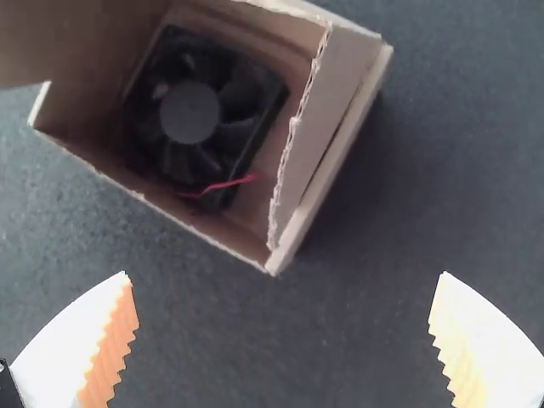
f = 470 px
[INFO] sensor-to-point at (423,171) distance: 300 mm
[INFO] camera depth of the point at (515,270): 292 mm
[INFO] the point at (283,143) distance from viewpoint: 311 mm
